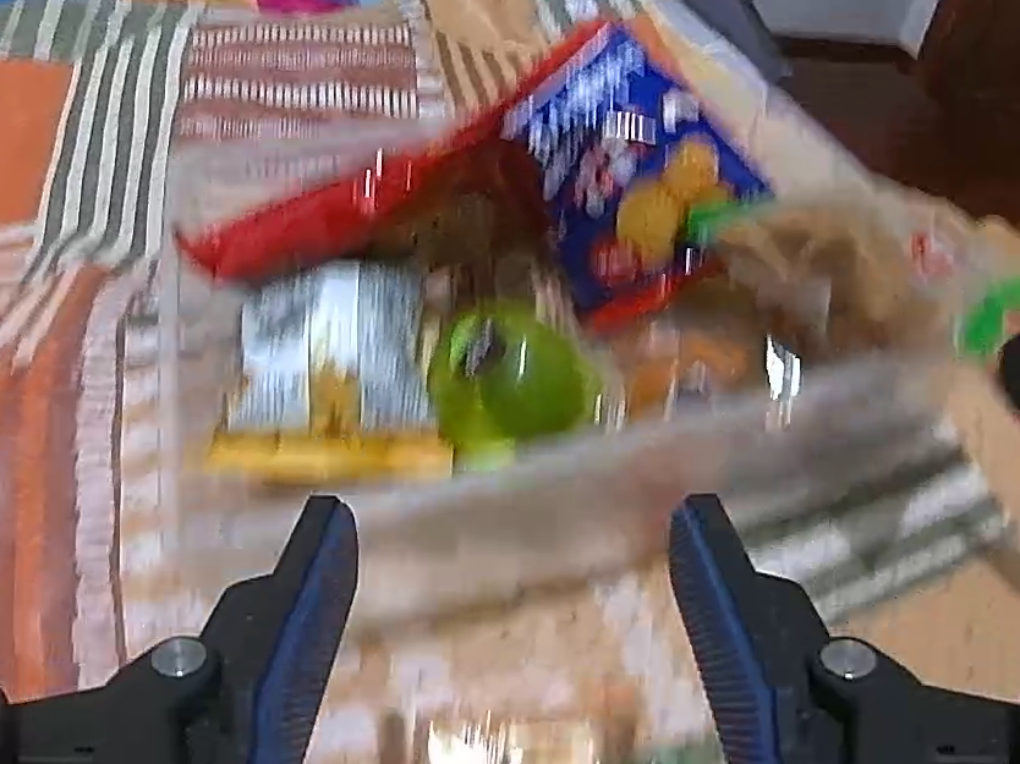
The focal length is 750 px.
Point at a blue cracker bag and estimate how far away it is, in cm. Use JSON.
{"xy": [637, 166], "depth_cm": 24.0}
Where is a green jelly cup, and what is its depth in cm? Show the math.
Location: (509, 379)
Opposite edges: (430, 397), (581, 349)
Apparent size = sqrt((581 - 430)^2 + (397 - 349)^2) = 158 px
Physical size ≈ 4.3 cm
Distance from the camera = focal length * physical size / apparent size = 750 * 4.3 / 158 = 20.4 cm
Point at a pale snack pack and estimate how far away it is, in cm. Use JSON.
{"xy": [335, 375], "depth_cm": 19.6}
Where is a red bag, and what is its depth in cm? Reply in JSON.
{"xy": [335, 209], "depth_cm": 21.1}
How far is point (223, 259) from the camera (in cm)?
21.6
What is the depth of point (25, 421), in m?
0.243
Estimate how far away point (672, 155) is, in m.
0.239
